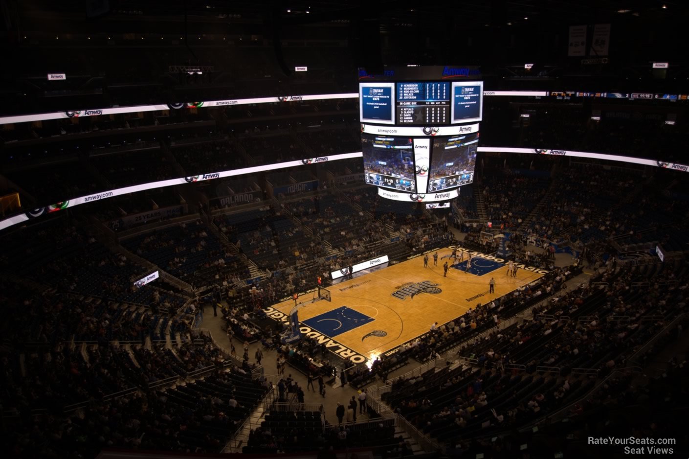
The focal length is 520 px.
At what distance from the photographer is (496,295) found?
94.4 feet

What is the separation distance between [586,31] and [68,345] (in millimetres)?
28578

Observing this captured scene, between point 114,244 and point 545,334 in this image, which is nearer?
point 545,334

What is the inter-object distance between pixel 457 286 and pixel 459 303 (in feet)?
8.06

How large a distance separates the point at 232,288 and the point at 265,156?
1393 centimetres

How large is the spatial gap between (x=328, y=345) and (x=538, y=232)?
65.9 feet

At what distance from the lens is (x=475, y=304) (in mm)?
27703

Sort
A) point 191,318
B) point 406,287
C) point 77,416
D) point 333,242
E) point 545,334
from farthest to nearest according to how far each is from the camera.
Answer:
point 333,242, point 406,287, point 191,318, point 545,334, point 77,416

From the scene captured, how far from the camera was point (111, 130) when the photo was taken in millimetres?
32781

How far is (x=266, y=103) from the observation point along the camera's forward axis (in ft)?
136

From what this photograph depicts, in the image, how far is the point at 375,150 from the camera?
2689 centimetres

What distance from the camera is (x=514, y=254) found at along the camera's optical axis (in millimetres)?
34281

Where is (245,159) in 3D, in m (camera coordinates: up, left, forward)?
(5.26, 7.45, 38.69)

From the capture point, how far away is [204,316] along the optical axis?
1065 inches

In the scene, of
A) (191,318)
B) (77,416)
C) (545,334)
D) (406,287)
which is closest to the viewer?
(77,416)

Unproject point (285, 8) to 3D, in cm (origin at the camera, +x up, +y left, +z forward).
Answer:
(1046, 277, 2439)

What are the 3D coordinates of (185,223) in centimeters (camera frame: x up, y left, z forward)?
(37, 1039, 3372)

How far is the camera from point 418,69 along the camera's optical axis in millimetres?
24719

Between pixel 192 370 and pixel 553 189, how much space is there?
32314 mm

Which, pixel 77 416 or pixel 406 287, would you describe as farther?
pixel 406 287

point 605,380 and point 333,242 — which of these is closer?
point 605,380

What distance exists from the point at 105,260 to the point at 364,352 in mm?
14586

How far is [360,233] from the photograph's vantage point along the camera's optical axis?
37.1 meters
